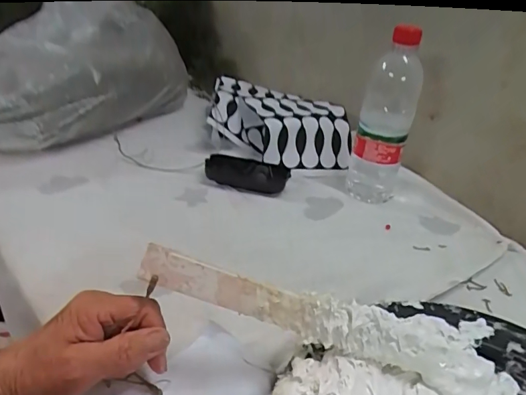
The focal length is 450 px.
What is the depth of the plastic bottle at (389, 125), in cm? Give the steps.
Opposite edges: (410, 24), (364, 201)
True span ≈ 23.3 cm
Apparent span = sqrt((410 - 364)^2 + (201 - 24)^2) = 183 px
Distance from the camera = focal length * true span / apparent span = 450 * 23.3 / 183 = 57.3 cm
